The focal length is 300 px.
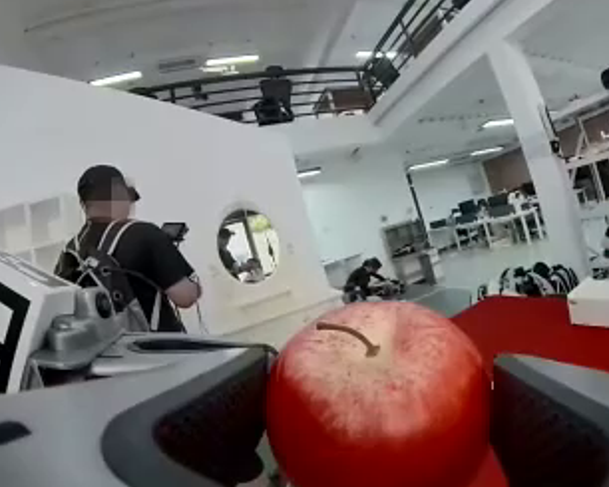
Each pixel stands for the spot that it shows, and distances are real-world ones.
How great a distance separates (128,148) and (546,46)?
4.329 m

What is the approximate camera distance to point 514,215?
515.7cm

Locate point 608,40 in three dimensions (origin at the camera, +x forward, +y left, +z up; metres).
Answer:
(1.997, -3.650, 2.552)

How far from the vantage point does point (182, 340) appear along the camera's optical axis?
0.213 m

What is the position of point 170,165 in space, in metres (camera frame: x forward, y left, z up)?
(2.101, 0.971, 0.530)

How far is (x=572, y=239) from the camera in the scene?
1793mm

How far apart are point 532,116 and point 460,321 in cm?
205.2

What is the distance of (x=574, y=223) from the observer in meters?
1.784

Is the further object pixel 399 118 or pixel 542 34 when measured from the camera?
pixel 399 118

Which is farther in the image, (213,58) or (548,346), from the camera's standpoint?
(213,58)

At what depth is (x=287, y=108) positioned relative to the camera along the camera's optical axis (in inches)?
173.41

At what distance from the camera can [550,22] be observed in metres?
1.838

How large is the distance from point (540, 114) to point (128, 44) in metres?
7.303

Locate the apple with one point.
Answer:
(379, 412)

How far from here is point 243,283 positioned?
2.231m

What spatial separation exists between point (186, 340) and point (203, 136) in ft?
7.605

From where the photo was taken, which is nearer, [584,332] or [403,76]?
[584,332]

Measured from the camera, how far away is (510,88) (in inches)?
76.26
